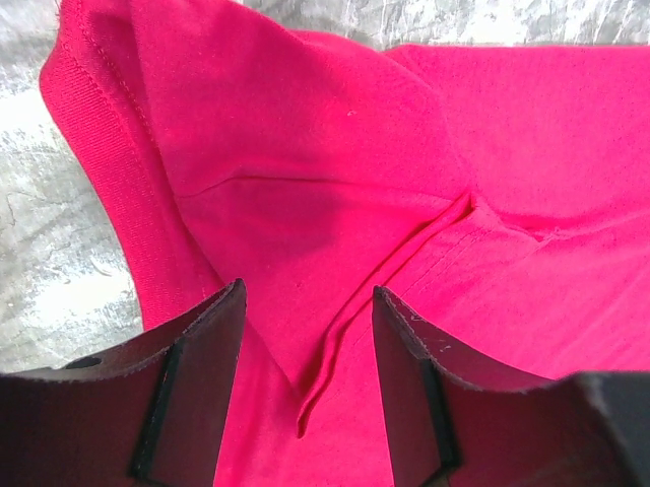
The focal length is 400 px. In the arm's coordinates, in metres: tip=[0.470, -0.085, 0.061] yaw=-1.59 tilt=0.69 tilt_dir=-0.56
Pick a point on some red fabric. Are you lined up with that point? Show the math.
Red fabric: pixel (319, 167)
Spot straight below the gripper: (276, 258)
Error right in the picture: about 0.021 m
Error up in the picture: about 0.041 m
Picture right, in the arm's axes = (cos(yaw), sin(yaw)) = (cos(-1.59), sin(-1.59)) = (-0.019, -1.000)
Picture up, in the arm's axes = (-sin(yaw), cos(yaw)) = (1.000, -0.019)
Move = error right * picture right + error up * picture up = 0.021 * (-0.019, -1.000) + 0.041 * (1.000, -0.019) = (0.041, -0.022) m
Target = tip + move = (0.470, -0.085) + (0.041, -0.022) = (0.511, -0.107) m
Distance to move = sqrt(0.041^2 + (-0.022)^2) = 0.047 m
Lined up (within 0.02 m)? 0.047 >= 0.02, so no
